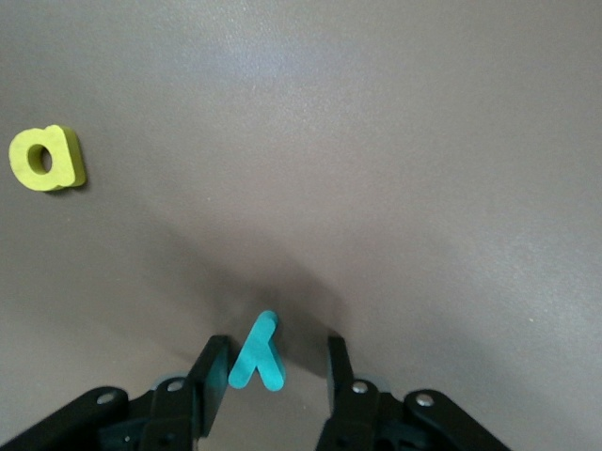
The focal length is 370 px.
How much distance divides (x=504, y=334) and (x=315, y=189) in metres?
0.101

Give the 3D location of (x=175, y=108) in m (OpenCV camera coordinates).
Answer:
(-0.051, -0.047, 0.145)

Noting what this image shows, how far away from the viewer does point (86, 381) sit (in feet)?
0.538

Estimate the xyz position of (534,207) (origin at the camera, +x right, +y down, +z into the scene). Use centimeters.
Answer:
(9.3, -0.8, 14.5)

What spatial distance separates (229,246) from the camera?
0.500 feet

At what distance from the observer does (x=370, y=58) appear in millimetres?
139

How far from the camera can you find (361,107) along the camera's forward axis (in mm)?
142

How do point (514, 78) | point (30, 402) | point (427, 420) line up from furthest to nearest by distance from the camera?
point (30, 402) → point (514, 78) → point (427, 420)

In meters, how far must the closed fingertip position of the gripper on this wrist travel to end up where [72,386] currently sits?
0.095

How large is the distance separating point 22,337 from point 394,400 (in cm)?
16.2

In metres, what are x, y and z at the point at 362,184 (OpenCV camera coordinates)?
(0.024, -0.017, 0.146)

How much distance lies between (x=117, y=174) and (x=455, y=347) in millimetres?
160

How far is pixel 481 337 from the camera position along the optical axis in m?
0.154

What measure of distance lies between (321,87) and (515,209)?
0.301 ft

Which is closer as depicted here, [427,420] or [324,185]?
[427,420]

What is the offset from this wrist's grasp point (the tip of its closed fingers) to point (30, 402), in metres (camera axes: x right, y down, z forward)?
(-0.115, 0.021, 0.003)

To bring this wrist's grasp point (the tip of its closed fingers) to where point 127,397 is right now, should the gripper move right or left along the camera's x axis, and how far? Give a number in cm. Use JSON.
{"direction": "left", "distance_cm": 4.5}

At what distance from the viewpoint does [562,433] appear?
6.25 inches

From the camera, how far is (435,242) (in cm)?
14.9

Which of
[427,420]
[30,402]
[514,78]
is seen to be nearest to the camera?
[427,420]

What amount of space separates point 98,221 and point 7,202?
0.040 meters

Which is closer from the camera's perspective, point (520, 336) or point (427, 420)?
point (427, 420)

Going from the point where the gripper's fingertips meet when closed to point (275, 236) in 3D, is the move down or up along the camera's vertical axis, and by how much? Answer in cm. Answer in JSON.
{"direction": "up", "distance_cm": 5.6}

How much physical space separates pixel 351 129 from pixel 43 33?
0.418 feet

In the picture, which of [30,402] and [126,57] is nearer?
[126,57]

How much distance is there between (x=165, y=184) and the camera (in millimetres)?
150

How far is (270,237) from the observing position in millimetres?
151
